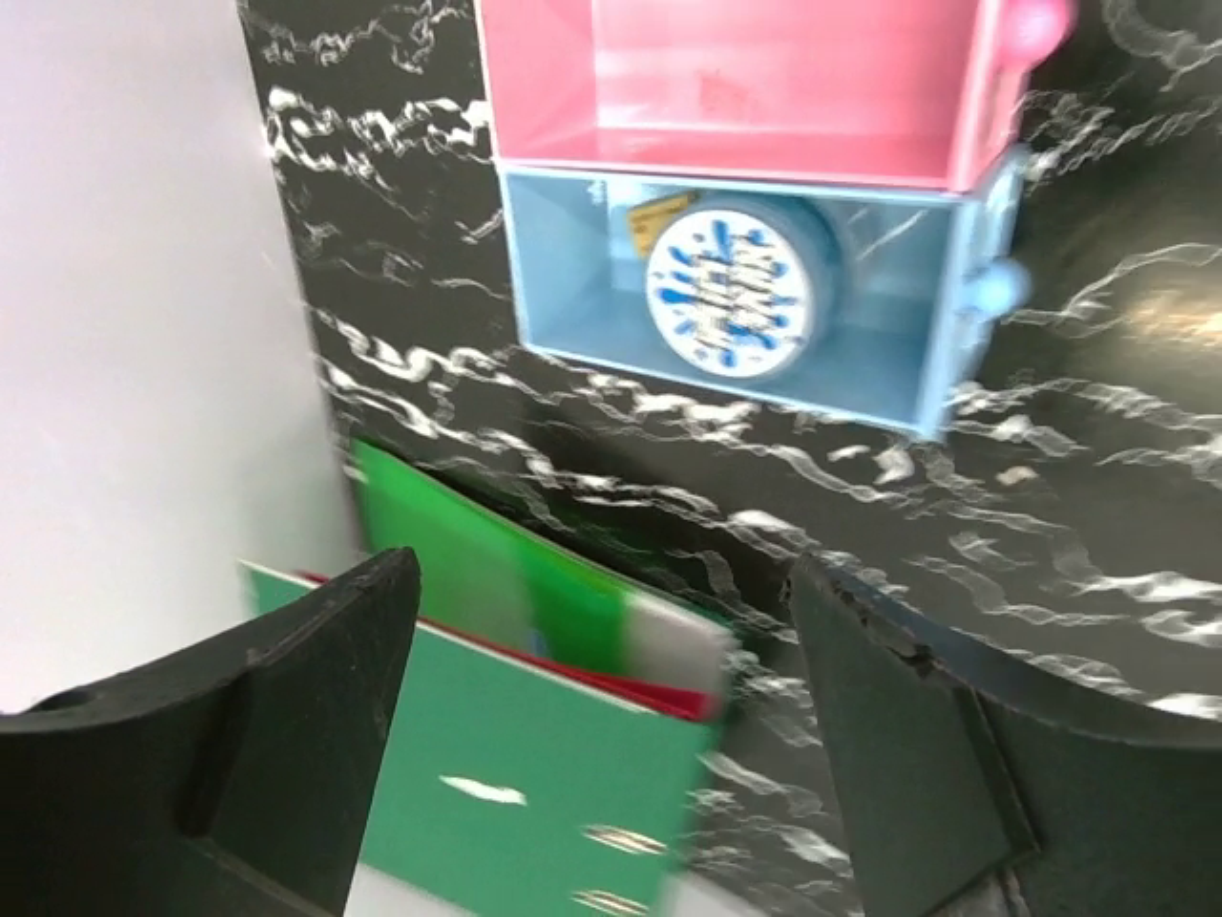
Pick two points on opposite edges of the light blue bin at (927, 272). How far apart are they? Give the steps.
Actual size ≈ 18.4 cm
Edge pixels: (516, 306), (1023, 292)
Size in pixels = √((1023 - 516)² + (306 - 292)²) = 507 px
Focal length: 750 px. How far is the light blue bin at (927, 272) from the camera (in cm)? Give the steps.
Distance from the camera = focal length · actual size / size in pixels = 750 · 18.4 / 507 = 27.2 cm
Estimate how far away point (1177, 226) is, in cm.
23.6
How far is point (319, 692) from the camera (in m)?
0.10
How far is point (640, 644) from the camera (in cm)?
46.5
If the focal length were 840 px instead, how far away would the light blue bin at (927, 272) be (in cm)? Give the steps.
Distance from the camera = focal length · actual size / size in pixels = 840 · 18.4 / 507 = 30.5 cm
